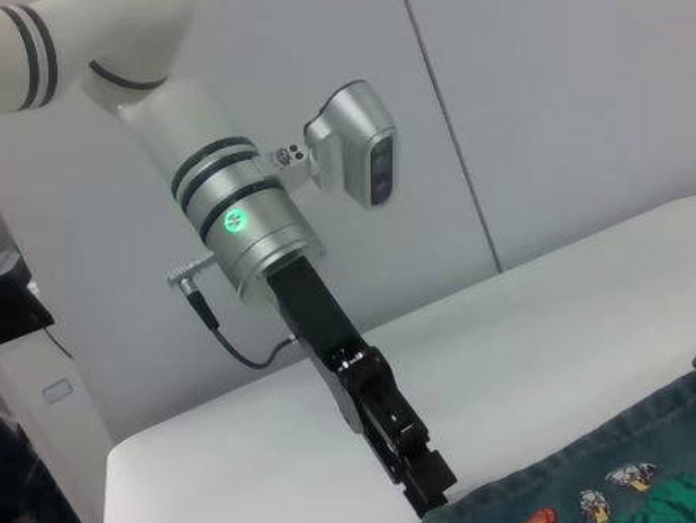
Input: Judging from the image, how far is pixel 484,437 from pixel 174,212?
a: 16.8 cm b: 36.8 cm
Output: b: 36.8 cm
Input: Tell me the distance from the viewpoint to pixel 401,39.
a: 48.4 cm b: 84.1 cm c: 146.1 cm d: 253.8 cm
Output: b: 84.1 cm
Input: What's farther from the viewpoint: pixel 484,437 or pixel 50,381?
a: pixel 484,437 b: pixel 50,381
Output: b: pixel 50,381
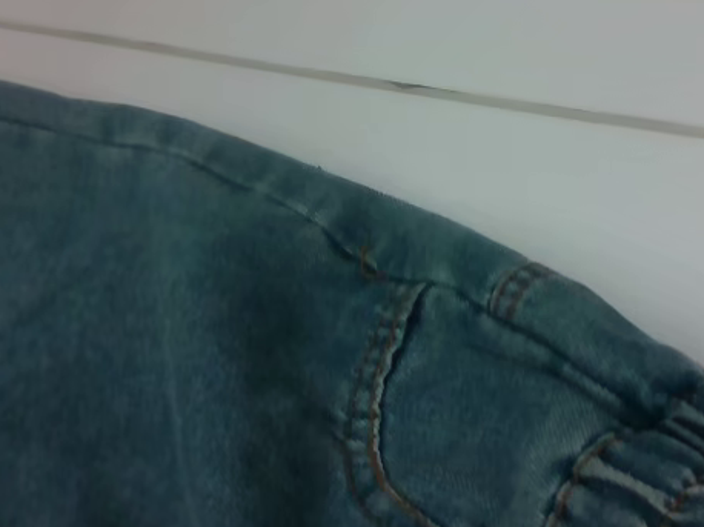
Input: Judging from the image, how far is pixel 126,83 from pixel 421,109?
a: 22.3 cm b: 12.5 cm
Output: b: 12.5 cm
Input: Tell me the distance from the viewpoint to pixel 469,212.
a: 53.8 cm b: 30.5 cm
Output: b: 30.5 cm
